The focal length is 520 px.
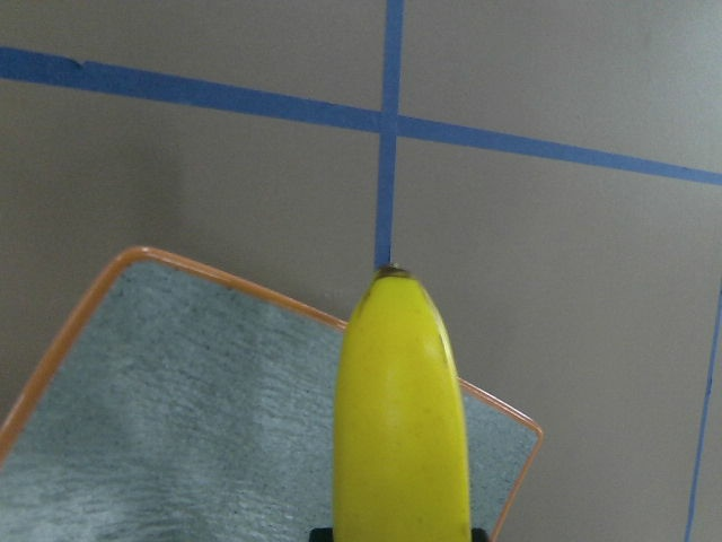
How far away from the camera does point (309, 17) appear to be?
226mm

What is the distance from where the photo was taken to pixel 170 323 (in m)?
0.152

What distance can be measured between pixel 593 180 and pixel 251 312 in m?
0.283

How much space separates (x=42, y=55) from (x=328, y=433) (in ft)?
0.558

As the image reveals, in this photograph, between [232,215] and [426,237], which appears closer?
[232,215]

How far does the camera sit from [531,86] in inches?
12.21

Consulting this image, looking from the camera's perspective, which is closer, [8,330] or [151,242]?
[8,330]

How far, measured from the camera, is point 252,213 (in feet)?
0.734

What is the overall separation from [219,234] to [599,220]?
0.895ft

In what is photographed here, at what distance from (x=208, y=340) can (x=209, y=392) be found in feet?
0.069

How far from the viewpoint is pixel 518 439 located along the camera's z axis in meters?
0.246

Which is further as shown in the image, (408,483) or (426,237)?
(426,237)

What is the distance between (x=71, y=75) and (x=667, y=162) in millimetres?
409

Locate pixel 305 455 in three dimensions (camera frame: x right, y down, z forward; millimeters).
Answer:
(-22, 72, 207)

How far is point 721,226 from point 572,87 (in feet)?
0.837

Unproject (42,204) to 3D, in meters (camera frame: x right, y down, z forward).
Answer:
(-0.110, -0.024, 0.181)

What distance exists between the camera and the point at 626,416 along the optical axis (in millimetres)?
426

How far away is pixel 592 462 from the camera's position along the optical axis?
40.7 cm

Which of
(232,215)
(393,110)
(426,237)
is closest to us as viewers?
(232,215)

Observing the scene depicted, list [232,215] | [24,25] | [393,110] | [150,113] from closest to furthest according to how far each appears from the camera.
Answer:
[24,25], [150,113], [232,215], [393,110]

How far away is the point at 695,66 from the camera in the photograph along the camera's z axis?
413mm

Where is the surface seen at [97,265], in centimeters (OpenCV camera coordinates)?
(-9.7, -0.3, 19.3)

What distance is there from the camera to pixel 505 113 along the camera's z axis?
301 millimetres
